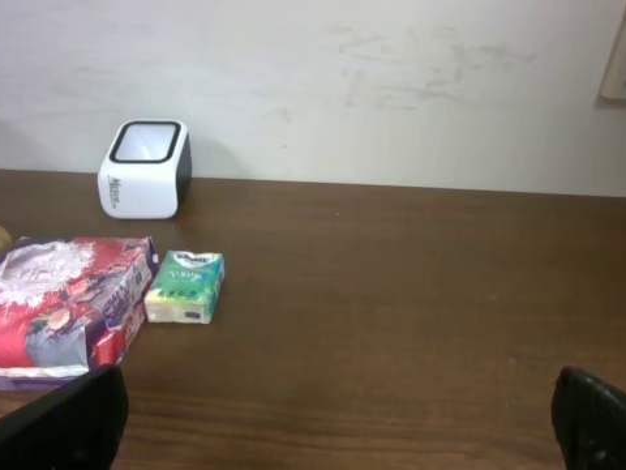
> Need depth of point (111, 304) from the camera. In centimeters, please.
about 29.9 cm
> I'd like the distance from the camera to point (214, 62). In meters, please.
about 0.569 m
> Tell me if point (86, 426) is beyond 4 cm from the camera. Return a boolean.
true
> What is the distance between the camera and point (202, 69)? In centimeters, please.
about 57.5 cm
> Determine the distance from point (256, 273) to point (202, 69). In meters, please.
about 0.312 m
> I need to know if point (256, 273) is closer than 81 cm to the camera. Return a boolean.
true
